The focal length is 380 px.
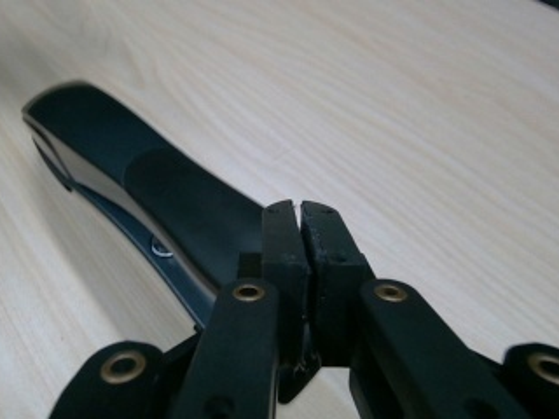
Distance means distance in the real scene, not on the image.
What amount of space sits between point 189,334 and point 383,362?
0.550 ft

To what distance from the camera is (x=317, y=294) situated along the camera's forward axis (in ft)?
0.263

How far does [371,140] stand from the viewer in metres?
0.285

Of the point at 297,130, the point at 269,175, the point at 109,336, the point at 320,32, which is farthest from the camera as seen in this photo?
the point at 320,32

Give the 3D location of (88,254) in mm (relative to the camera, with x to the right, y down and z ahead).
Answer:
(-119, 28, 230)

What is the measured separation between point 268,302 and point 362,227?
0.614 feet

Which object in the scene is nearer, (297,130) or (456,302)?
(456,302)

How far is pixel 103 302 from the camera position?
0.707 ft

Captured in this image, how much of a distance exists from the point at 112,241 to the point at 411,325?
21.3 cm

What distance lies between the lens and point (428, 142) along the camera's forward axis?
0.287 metres

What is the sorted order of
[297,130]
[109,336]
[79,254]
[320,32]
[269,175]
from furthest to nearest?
[320,32], [297,130], [269,175], [79,254], [109,336]

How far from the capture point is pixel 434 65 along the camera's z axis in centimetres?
33.1

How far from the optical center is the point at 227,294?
71 mm

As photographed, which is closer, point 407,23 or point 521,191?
point 521,191

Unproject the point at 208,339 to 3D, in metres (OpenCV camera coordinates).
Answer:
(-0.011, 0.020, 0.059)

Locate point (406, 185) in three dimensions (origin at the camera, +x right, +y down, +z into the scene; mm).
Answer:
(87, -16, 266)

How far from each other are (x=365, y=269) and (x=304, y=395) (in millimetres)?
145

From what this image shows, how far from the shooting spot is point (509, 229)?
0.252 m

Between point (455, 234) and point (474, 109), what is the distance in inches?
4.70

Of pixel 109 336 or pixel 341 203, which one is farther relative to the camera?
pixel 341 203

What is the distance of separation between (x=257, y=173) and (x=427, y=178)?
0.389 ft

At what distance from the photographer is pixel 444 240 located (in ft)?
0.807

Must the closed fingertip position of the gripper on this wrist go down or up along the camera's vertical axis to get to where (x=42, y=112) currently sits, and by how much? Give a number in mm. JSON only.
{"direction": "up", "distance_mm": 62}

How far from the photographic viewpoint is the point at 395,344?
5.9cm

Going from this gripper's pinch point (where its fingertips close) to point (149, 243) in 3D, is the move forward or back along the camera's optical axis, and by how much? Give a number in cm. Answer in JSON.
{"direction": "forward", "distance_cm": 10.3}

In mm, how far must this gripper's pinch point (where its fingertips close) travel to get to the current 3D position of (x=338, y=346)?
39

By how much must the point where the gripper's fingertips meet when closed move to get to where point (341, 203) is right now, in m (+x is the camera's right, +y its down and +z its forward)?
(0.037, -0.011, 0.144)
